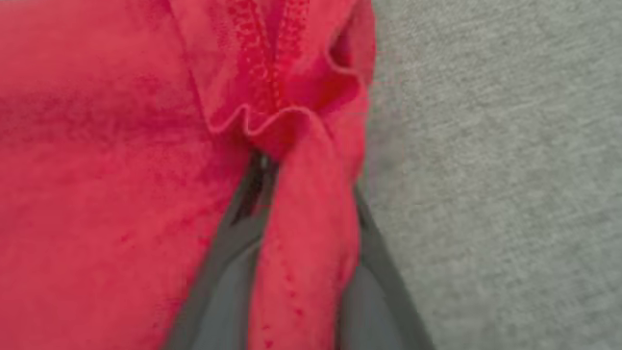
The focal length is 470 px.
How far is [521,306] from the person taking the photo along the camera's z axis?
87 mm

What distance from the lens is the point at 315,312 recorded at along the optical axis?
70 mm

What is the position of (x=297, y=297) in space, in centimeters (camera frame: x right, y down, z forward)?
(-0.2, 1.7, 7.0)

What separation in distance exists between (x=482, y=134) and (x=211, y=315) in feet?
0.22

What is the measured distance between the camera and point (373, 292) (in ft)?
0.23

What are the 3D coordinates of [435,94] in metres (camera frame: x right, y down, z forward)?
(0.028, -0.018, 0.107)

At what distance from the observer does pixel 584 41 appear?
0.11 meters

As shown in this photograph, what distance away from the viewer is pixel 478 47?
11.1 cm

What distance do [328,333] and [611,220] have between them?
0.06 meters

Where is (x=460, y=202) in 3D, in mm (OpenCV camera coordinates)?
(29, 5, 96)

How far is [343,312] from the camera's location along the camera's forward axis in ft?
0.23

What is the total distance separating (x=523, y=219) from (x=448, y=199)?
0.54 inches

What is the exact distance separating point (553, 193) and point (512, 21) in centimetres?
4.4

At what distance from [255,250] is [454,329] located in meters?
0.04

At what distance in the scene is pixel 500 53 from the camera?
110 millimetres

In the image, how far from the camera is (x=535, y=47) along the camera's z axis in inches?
4.30

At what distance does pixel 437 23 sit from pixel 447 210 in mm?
49

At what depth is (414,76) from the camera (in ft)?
0.36
